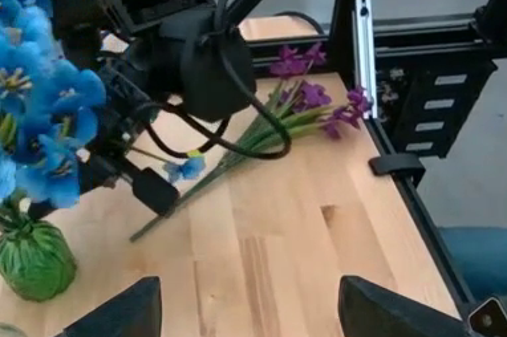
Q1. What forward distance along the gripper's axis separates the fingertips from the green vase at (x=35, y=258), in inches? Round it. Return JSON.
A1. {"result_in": 10}

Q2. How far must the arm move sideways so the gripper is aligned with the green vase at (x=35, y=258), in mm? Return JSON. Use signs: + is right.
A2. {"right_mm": -164}

